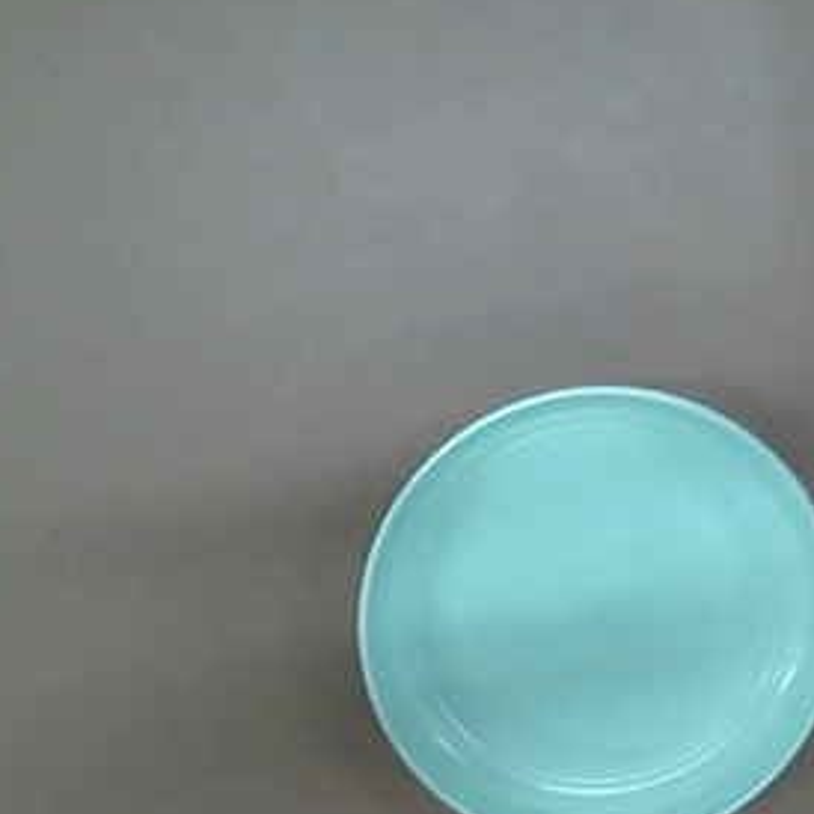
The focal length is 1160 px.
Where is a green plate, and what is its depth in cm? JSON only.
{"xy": [604, 613], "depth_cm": 49.4}
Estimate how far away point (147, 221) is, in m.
0.461
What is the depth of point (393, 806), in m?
0.509
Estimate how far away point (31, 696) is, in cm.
49.4
